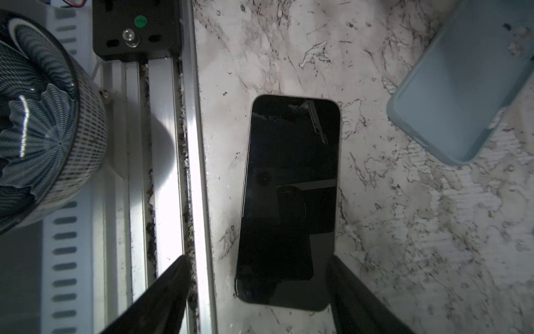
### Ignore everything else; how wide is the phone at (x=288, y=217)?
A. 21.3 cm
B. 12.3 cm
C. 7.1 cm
C.

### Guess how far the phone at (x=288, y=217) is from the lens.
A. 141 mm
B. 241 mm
A.

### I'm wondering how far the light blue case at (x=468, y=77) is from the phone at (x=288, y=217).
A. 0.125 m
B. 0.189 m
B.

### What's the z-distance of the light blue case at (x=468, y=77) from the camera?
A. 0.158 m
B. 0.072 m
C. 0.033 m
A.

